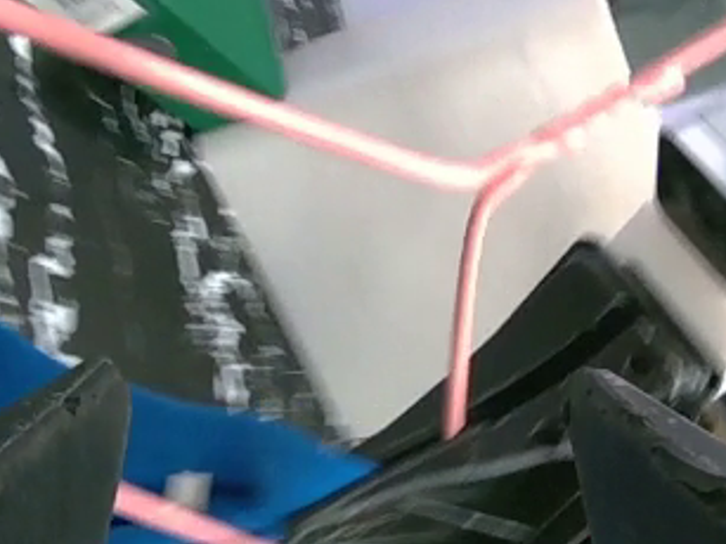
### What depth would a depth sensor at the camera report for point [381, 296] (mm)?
625

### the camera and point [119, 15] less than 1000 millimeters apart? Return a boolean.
True

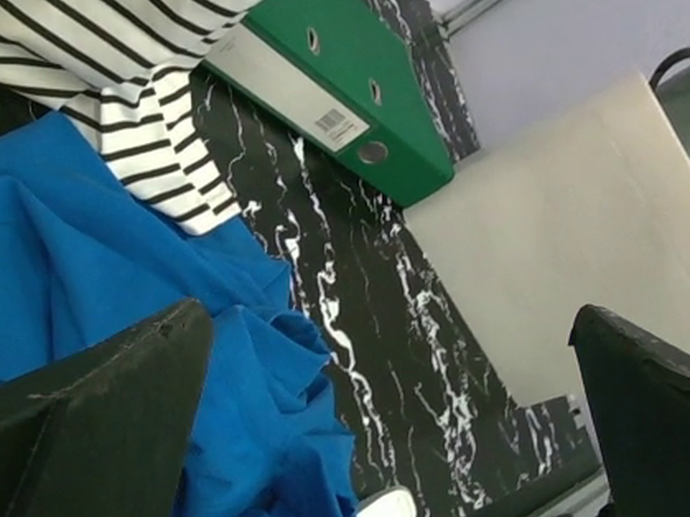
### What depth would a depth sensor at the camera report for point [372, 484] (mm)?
513

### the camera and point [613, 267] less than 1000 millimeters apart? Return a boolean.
True

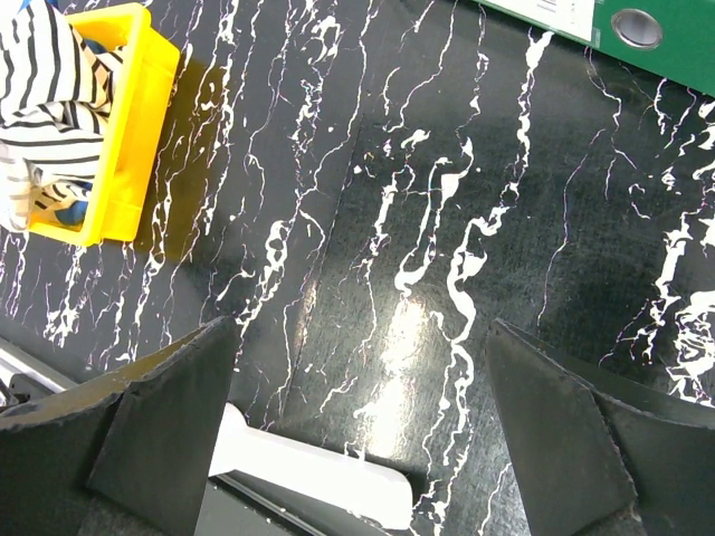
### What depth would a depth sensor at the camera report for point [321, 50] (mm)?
392

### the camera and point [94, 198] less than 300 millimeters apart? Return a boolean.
False

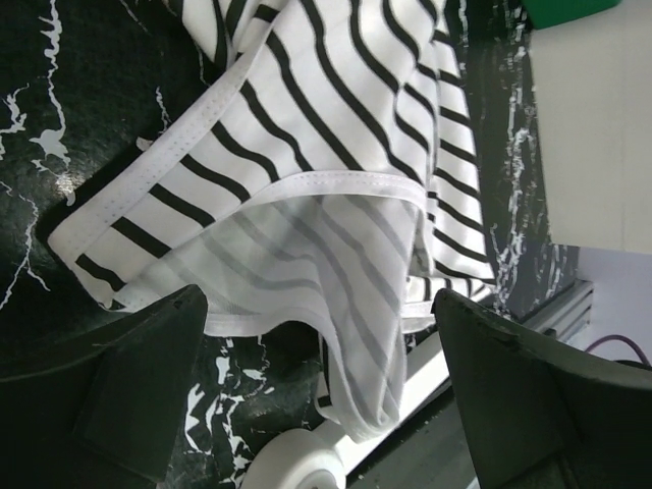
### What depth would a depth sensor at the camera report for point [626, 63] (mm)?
348

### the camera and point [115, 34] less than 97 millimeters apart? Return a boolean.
False

